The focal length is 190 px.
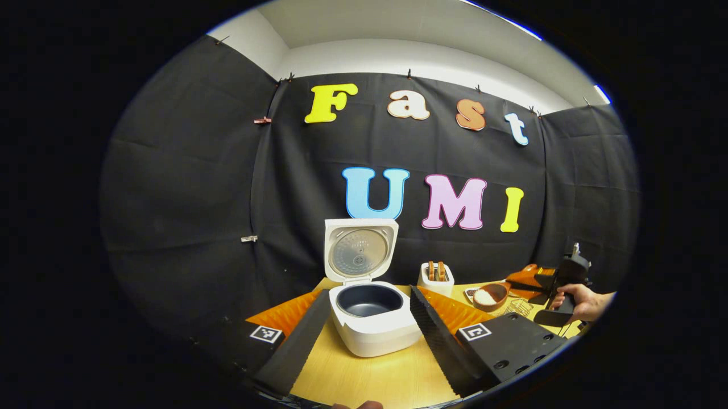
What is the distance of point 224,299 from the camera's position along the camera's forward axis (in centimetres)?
56.1

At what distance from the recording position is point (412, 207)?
864mm

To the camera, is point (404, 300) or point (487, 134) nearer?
point (404, 300)

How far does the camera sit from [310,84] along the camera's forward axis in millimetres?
872

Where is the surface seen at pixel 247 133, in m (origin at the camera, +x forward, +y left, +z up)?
(0.766, 0.638, 0.448)

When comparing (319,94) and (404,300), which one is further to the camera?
(319,94)

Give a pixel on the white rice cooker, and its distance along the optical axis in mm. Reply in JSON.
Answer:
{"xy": [372, 320], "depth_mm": 354}

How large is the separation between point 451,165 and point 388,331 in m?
0.87

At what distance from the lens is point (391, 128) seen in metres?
0.85

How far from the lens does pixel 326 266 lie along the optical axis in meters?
0.53

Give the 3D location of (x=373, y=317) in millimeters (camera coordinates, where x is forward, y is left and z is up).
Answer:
(369, -20, -309)

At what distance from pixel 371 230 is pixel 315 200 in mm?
434

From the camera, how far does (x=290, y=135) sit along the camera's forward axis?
2.873 feet

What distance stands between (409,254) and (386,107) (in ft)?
2.94

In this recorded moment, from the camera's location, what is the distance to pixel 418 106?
0.85 metres

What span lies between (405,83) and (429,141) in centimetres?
47.8

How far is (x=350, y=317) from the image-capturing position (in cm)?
39.3
